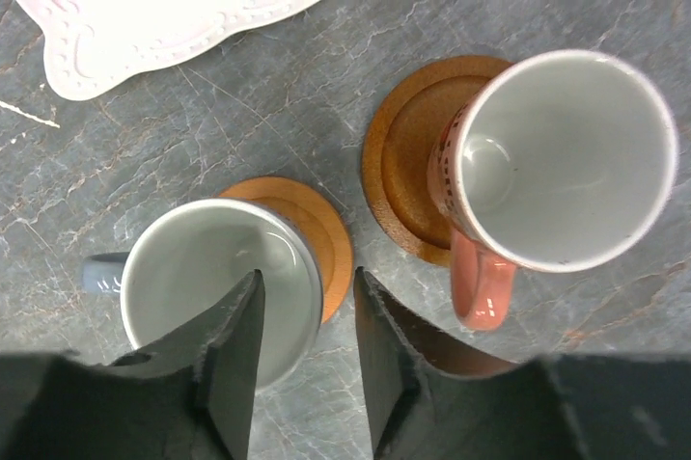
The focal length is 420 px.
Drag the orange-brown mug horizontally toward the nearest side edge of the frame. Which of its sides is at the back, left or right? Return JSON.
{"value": "left"}
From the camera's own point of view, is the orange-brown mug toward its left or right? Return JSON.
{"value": "right"}
